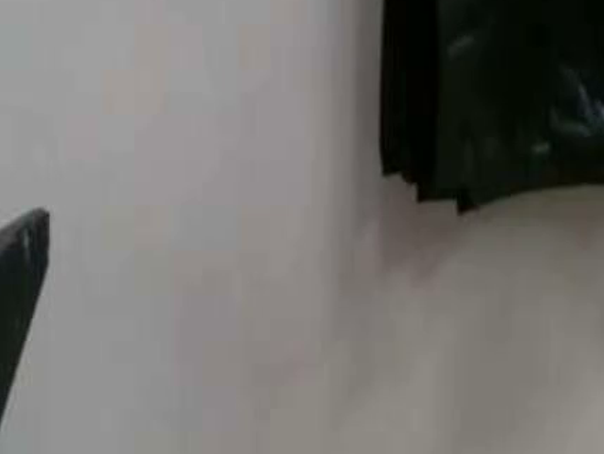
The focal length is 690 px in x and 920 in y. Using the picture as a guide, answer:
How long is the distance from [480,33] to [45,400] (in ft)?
1.170

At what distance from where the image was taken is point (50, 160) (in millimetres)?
464

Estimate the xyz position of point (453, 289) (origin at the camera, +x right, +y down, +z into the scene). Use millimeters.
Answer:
(105, 33, 486)

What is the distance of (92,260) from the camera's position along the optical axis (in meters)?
0.479

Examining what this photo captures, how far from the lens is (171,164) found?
465mm

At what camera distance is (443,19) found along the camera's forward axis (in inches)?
15.21

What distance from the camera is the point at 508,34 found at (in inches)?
15.67

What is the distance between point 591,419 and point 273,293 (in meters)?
0.241

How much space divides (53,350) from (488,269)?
31.2 centimetres

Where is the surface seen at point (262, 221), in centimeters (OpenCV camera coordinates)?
(-2.7, -0.3, 47.4)

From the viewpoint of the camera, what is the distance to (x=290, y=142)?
1.515 ft

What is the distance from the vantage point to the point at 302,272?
1.583 feet

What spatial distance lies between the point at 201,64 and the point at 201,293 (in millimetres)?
120

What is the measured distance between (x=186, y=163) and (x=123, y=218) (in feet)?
0.174

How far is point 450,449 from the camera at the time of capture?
0.515 m

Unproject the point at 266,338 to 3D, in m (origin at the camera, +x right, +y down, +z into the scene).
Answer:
(-0.025, 0.060, 0.493)

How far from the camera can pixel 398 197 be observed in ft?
1.545
